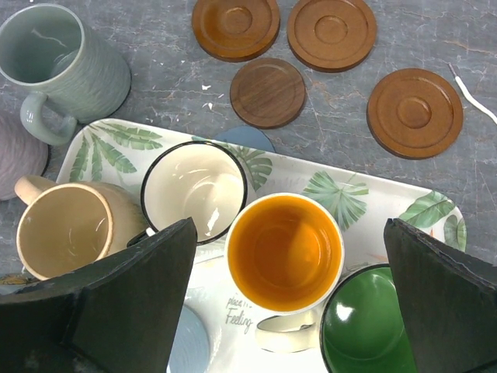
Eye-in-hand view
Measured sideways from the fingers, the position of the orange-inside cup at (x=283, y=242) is 0.3 inches to the left.
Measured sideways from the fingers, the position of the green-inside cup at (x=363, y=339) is 2.9 inches to the right.
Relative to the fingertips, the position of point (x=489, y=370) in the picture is lower.
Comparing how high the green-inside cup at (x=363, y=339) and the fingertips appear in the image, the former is lower.
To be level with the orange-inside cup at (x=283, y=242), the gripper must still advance 3.8 inches.
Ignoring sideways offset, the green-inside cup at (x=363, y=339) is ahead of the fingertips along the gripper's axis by 0.5 inches.
